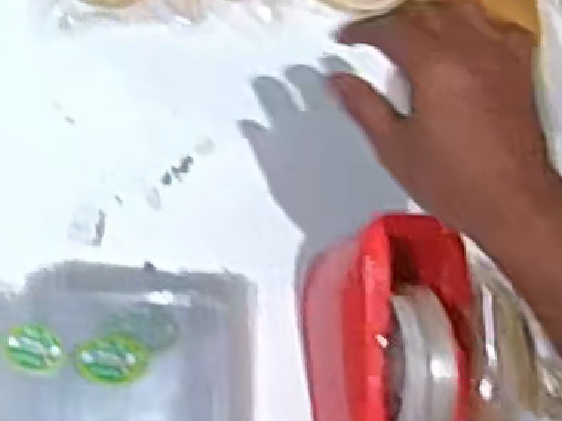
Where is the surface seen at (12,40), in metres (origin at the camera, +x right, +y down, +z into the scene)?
(-0.193, -0.124, 0.698)

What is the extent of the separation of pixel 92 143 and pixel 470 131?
0.897 ft

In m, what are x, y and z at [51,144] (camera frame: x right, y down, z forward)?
(-0.160, -0.047, 0.679)

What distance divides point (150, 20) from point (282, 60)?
99 mm

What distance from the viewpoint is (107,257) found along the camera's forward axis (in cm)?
65.8

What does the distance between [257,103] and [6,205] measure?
0.191 meters

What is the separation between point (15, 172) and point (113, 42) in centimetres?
12.2

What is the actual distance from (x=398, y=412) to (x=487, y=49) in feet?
0.666

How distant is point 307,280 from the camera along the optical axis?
66.9cm

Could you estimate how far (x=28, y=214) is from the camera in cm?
66.1

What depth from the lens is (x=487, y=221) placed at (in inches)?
20.53

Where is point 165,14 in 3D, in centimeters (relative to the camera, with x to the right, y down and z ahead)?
(-8.4, -14.3, 72.2)

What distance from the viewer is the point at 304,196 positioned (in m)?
0.699

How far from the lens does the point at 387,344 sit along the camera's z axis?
58.5 cm

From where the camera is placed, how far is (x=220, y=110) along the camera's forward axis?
710 mm

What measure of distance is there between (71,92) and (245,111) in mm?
124

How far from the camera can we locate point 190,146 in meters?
0.699

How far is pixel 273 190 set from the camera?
27.47 inches
